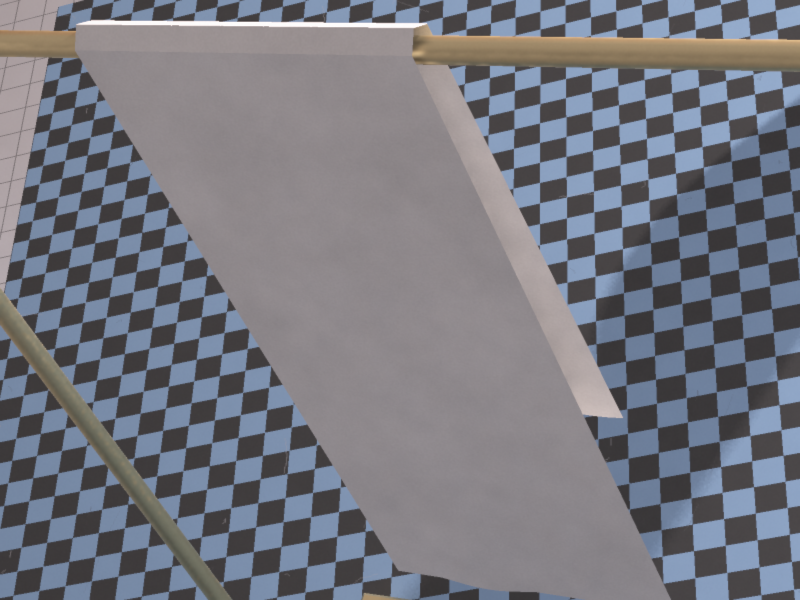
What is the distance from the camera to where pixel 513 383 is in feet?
2.534

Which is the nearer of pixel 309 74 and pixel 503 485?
pixel 309 74

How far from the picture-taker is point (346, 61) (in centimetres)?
67.2

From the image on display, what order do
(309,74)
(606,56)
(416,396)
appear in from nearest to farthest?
(606,56), (309,74), (416,396)

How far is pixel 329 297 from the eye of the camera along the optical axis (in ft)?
2.530

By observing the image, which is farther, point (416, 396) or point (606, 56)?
point (416, 396)

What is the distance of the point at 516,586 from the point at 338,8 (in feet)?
2.080

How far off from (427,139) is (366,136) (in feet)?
0.065

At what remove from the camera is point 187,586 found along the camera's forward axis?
1.203m

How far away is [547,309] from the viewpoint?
2.501ft

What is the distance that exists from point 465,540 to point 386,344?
0.114 meters

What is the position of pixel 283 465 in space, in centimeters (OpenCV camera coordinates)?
(-5.9, 8.4, 123.2)

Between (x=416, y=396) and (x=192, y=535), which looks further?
(x=192, y=535)

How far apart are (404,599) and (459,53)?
0.523 m

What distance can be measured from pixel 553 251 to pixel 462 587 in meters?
0.204

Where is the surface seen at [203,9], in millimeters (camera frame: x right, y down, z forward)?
(-120, -178, 1491)

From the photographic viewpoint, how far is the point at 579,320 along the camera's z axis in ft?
4.011

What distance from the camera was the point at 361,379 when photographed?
2.638 ft

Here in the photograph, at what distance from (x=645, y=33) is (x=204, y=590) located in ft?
1.578

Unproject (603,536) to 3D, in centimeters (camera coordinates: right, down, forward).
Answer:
(6.9, 8.0, 82.8)

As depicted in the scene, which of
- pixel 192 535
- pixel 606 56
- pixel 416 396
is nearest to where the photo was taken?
pixel 606 56

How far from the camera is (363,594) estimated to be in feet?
3.766

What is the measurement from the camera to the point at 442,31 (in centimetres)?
139.9
